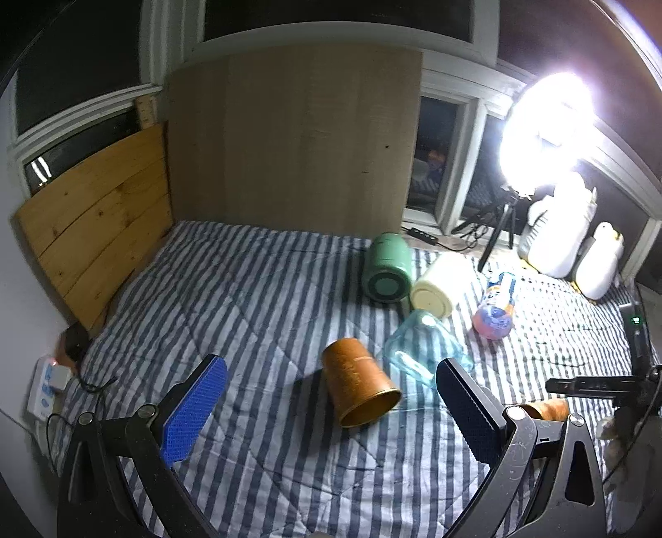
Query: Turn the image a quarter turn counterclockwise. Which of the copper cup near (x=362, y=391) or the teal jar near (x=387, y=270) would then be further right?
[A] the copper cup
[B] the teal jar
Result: [A]
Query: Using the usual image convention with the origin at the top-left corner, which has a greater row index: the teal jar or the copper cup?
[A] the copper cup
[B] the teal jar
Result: [A]
